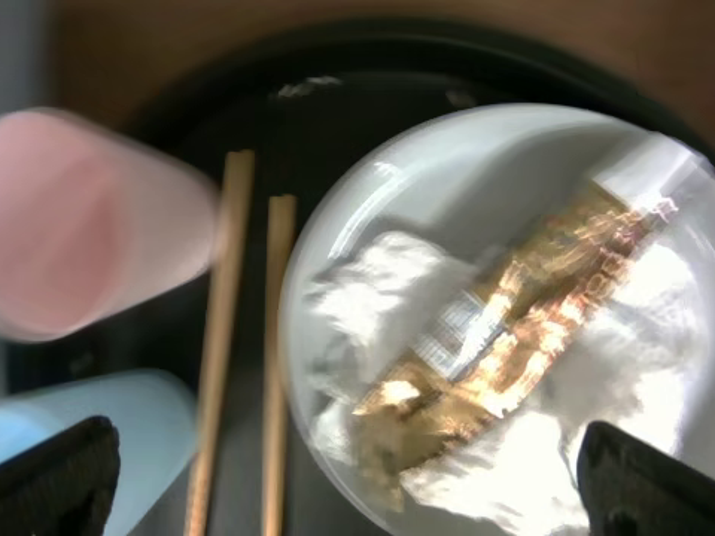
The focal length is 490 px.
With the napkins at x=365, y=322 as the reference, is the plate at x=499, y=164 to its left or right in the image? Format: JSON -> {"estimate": "right"}
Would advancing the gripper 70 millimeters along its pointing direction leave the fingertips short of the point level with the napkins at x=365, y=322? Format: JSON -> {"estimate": true}
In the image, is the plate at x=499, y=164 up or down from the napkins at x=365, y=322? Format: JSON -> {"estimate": "up"}
